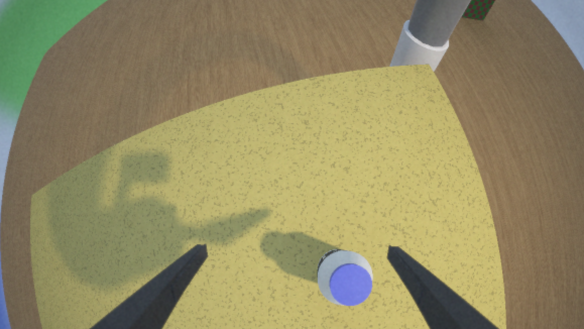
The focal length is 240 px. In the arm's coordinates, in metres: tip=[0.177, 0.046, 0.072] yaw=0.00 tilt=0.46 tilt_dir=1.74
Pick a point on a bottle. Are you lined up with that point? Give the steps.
Bottle: at (345, 279)
Where the gripper would land: (308, 248)
Error right in the picture ~ 0.030 m
Error up in the picture ~ -0.020 m
Picture right, in the arm's axes = (cos(yaw), sin(yaw)) = (cos(0.00), sin(0.00)) = (1.000, 0.000)
Picture up, in the arm's axes = (-sin(yaw), cos(yaw)) = (0.000, 1.000)
Move = error right * picture right + error up * picture up = 0.030 * (1.000, 0.000) + (-0.020) * (0.000, 1.000) = (0.030, -0.020) m
New position = tip + move = (0.177, 0.046) + (0.030, -0.020) = (0.207, 0.026) m
Distance to move = sqrt(0.030**2 + (-0.020)**2) = 0.036 m
Lined up (within 0.02 m)? 0.036 >= 0.02, so no
